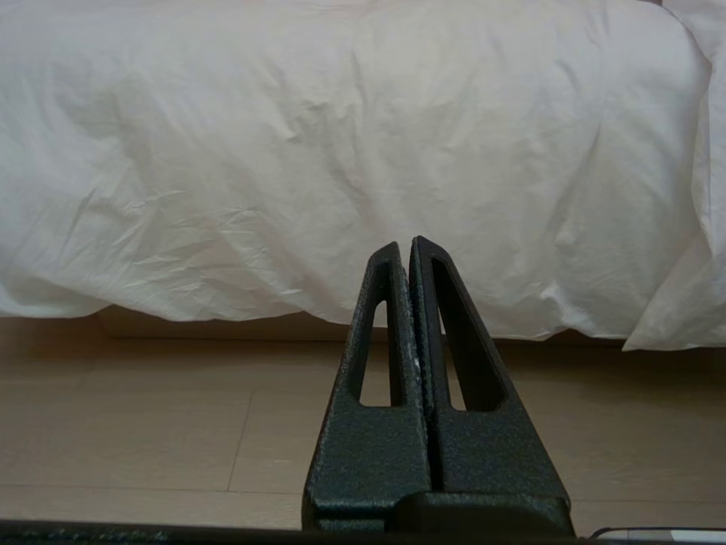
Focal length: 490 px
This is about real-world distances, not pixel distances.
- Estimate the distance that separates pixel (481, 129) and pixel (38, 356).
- 37.3in
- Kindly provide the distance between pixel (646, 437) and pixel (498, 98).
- 24.6in
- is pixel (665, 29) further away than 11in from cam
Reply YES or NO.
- YES
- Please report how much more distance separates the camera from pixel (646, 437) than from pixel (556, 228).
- 6.3in
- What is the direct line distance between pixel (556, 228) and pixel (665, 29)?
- 11.4in
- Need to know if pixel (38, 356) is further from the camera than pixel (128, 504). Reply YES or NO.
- YES
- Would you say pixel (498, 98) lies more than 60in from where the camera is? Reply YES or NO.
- NO
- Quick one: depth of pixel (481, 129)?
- 25.0in
